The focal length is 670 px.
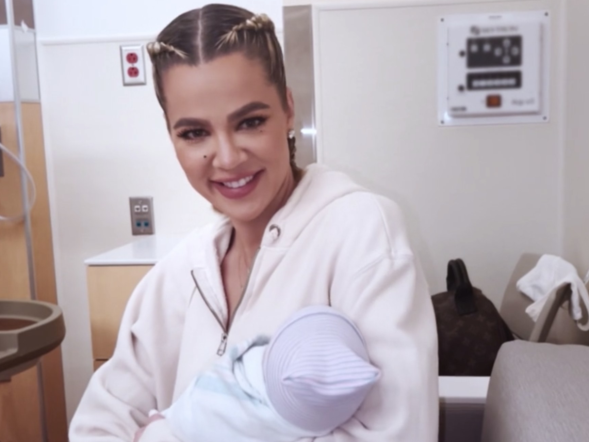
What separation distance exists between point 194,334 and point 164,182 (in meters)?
1.53

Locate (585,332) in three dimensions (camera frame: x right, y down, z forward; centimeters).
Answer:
(65, 25, 152)

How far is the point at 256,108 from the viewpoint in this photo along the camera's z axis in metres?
0.94

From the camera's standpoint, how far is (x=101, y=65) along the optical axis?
2.43 metres

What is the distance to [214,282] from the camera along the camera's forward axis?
3.33ft

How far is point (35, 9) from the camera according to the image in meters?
2.45

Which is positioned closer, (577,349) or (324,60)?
(577,349)

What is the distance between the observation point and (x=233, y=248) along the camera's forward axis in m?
1.11

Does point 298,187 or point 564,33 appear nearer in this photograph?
point 298,187

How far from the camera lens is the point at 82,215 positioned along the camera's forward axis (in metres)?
2.53

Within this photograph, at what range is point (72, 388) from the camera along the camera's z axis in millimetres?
2604

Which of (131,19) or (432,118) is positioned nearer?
(432,118)

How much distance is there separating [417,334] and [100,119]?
1.94 metres

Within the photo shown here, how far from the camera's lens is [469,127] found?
72.7 inches

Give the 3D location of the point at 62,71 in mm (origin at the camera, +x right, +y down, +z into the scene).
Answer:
(-852, -548, 2457)

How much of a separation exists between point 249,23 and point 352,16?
38.3 inches

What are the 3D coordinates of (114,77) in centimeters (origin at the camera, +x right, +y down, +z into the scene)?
(-65, -52, 243)

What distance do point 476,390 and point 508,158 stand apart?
0.83m

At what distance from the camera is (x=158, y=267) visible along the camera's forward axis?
1.11 m

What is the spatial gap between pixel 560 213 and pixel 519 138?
9.2 inches

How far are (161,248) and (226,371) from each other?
4.65ft

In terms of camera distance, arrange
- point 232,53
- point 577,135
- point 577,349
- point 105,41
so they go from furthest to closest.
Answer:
point 105,41
point 577,135
point 577,349
point 232,53

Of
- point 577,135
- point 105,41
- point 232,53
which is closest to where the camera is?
point 232,53
